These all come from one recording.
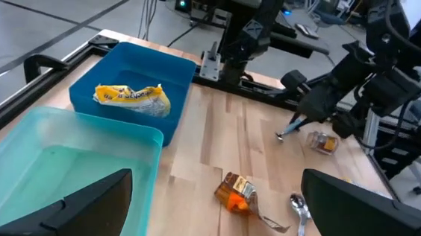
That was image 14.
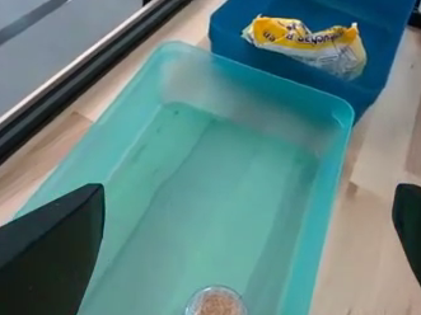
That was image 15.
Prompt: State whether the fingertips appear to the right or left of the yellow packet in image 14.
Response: Right.

